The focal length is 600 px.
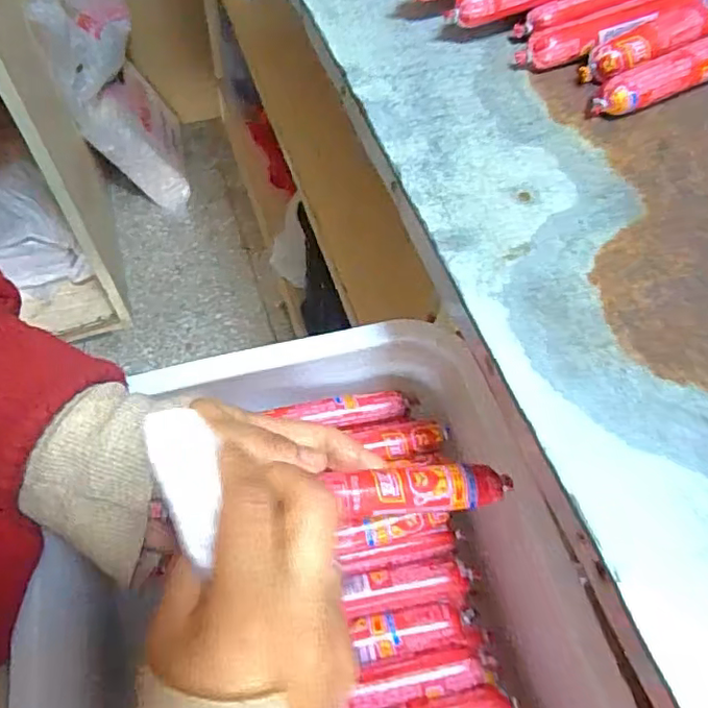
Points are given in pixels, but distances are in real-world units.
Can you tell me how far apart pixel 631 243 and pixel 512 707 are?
9.10 inches

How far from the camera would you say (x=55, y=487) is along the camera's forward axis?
277mm

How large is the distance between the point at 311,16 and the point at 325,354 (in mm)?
202

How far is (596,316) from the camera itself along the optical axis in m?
0.254

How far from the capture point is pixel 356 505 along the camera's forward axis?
295 mm

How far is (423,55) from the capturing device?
317mm

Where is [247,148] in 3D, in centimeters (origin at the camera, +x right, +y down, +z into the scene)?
(-24.0, -46.4, 126.0)

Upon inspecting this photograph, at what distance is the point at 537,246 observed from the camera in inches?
10.50

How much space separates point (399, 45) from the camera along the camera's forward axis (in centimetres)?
32.1

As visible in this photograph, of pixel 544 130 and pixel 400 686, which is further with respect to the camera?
pixel 400 686

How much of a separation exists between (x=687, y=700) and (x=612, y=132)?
225mm

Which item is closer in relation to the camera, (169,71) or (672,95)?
(672,95)

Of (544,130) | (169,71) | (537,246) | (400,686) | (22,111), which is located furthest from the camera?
(169,71)

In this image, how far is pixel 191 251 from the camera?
1211mm

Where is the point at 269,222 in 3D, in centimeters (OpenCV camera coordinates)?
(-18.5, -28.7, 123.4)

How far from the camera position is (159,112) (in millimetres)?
1139

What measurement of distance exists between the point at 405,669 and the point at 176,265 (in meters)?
0.999

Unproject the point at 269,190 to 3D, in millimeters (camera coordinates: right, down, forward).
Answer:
(-190, -367, 1264)

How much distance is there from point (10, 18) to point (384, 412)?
2.727 feet

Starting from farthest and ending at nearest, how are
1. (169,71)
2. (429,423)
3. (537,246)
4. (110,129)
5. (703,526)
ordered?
(169,71) > (110,129) > (429,423) > (537,246) > (703,526)

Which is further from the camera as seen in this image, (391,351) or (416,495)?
(391,351)

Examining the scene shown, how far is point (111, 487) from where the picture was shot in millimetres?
272

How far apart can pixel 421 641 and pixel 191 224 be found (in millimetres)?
1056
